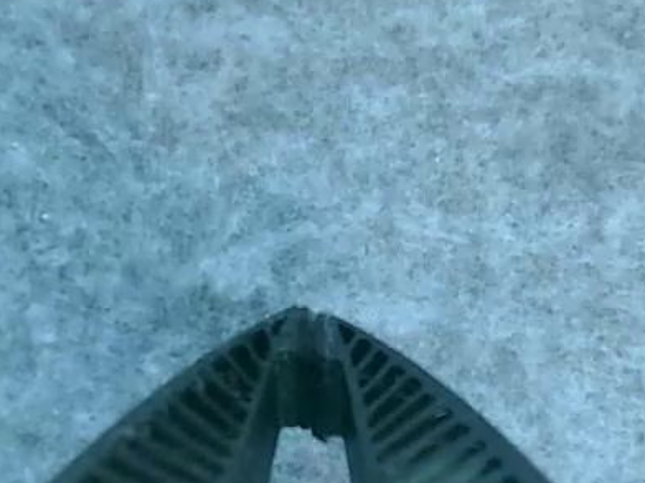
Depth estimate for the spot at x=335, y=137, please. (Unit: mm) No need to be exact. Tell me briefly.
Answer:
The depth is 140 mm.
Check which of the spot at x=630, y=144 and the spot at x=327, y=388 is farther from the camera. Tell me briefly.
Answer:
Probably the spot at x=630, y=144.
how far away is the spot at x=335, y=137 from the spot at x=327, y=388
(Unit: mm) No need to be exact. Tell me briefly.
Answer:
Looks like 49 mm.
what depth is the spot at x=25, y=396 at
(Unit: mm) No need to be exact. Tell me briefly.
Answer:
The spot at x=25, y=396 sits about 137 mm away.
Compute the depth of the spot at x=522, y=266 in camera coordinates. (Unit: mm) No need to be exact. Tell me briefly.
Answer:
The depth is 137 mm.
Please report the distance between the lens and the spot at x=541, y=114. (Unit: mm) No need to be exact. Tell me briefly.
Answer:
Approximately 139 mm.
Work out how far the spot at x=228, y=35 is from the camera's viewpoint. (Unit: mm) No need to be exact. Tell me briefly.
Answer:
I'd say 142 mm.
